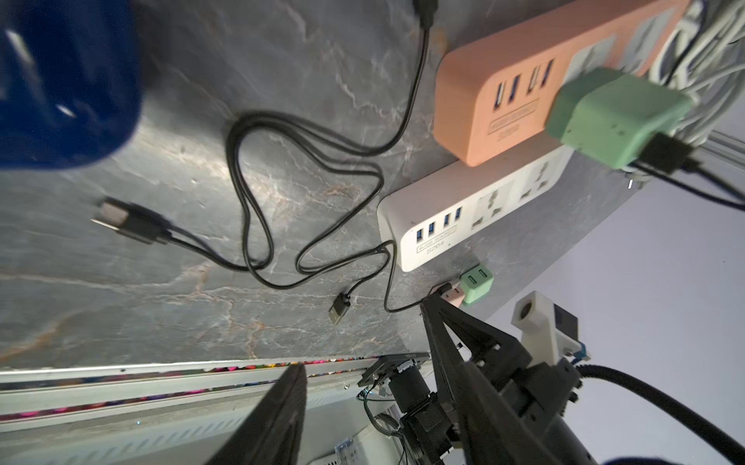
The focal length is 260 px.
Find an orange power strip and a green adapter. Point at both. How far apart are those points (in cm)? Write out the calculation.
Orange power strip: pixel (503, 76), depth ≈ 11.7 cm
Green adapter: pixel (609, 113), depth ≈ 12.7 cm
Gap in the image plane ≈ 5.8 cm
Depth gap = 12.7 - 11.7 = 1.0 cm
Distance = √(gap in the image plane² + depth gap²) = √(5.8² + 1.0²) = 5.9 cm
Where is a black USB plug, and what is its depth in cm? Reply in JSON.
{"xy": [138, 223], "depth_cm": 10.6}
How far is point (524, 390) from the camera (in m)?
0.15
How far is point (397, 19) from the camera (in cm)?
10.9
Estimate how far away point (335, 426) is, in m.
0.57
